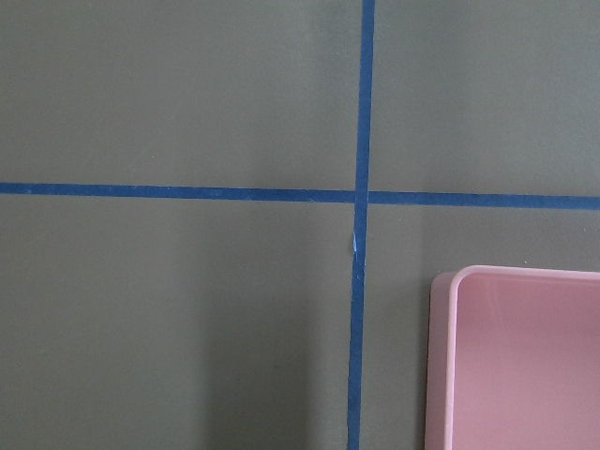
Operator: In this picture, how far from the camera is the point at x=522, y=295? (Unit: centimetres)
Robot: Maybe 33.2 centimetres.
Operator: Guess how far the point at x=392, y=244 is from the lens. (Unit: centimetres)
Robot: The point at x=392, y=244 sits about 34.6 centimetres away.
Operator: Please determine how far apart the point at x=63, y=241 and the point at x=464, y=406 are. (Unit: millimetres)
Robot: roughly 356 millimetres
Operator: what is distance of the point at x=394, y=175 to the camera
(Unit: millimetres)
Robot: 349 millimetres.
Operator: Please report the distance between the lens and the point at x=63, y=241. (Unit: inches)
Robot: 14.7 inches or so.
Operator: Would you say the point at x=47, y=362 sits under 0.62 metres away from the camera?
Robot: Yes.
